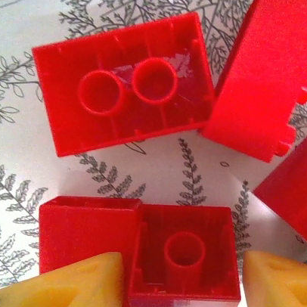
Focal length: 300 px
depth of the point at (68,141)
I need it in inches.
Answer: 3.4
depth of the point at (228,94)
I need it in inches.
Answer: 2.9
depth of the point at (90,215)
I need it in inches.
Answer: 3.9
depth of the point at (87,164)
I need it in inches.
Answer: 4.3
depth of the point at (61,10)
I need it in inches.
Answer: 4.2
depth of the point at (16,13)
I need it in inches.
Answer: 4.3
